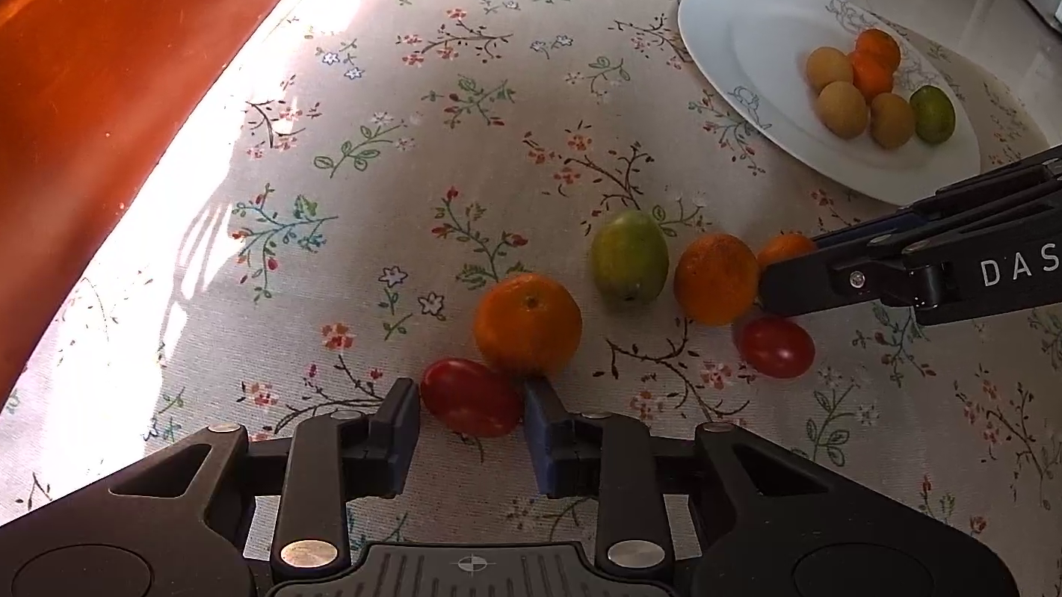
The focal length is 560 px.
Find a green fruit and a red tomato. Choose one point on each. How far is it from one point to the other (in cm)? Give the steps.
Green fruit: at (628, 257), depth ≈ 17.7 cm
Red tomato: at (471, 397), depth ≈ 15.4 cm
Offset in the image plane ≈ 6.4 cm
Depth offset = 17.7 − 15.4 = 2.3 cm
Distance = √(offset in the image plane² + depth offset²) = √(6.4² + 2.3²) = 6.8 cm
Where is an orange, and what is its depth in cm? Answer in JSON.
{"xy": [528, 326], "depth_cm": 16.1}
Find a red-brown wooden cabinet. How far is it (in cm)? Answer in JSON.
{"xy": [100, 40], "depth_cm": 18.8}
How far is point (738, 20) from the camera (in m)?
0.289
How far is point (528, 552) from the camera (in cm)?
6.1
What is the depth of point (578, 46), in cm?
27.9
